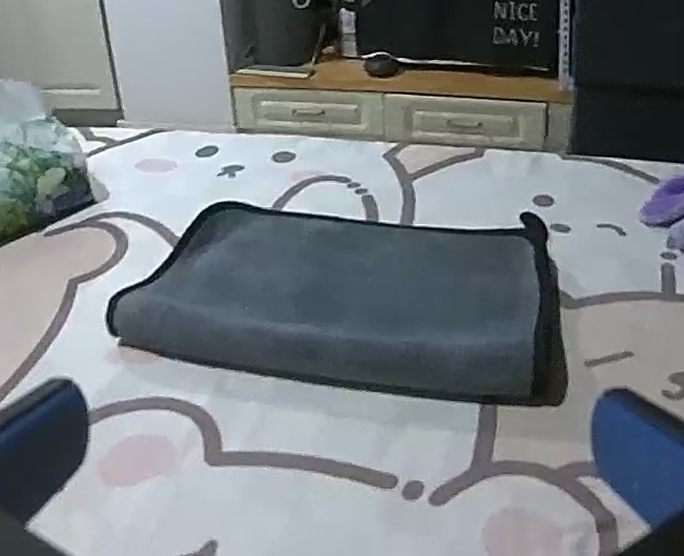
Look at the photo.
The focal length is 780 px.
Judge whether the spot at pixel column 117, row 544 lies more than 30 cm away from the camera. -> Yes
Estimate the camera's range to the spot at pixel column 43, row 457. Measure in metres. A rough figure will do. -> 0.12 m
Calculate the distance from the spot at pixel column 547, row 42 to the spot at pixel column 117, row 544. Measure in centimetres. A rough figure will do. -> 207 cm
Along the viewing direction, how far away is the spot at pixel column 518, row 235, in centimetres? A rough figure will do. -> 61 cm
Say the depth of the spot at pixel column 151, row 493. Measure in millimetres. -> 432 mm
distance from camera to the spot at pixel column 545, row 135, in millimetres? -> 2236 mm
